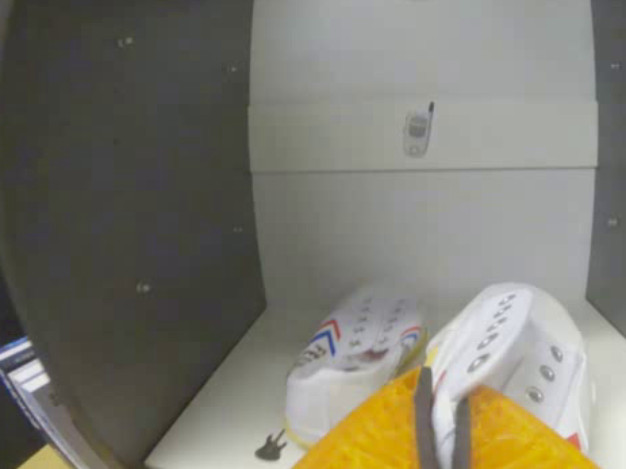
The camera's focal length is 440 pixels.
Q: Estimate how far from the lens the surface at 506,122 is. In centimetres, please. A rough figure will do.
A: 36 cm
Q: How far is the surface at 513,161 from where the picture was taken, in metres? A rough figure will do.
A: 0.37 m
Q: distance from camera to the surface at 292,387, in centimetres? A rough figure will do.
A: 22 cm
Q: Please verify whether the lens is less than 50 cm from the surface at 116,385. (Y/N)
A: Y
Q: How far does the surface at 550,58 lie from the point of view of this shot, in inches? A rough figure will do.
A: 13 in
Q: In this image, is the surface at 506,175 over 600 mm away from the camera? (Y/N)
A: N
